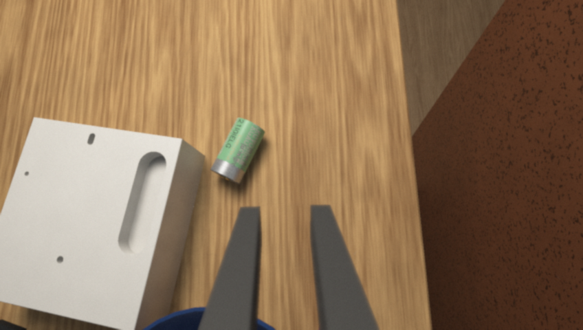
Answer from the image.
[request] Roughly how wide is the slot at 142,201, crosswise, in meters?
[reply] 0.028
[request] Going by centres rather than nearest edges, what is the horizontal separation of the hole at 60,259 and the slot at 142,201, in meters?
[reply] 0.089
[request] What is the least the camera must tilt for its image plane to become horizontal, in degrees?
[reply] 15
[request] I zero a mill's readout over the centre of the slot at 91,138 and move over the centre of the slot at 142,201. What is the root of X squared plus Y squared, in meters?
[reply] 0.084
